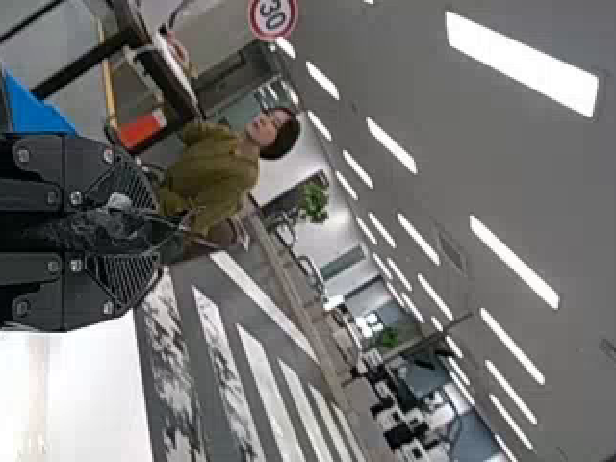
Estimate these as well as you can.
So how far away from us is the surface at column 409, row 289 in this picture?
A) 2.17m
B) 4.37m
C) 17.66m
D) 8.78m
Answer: D) 8.78m
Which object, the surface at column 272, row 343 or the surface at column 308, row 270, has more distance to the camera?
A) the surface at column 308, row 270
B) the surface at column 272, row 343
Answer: A) the surface at column 308, row 270
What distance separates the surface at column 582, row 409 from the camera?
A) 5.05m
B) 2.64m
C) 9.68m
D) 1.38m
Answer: A) 5.05m
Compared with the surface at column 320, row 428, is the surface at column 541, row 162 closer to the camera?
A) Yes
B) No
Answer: A) Yes
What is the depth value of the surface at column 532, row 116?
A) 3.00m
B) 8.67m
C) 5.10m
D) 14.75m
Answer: A) 3.00m
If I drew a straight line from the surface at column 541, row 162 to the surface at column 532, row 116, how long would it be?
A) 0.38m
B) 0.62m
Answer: A) 0.38m
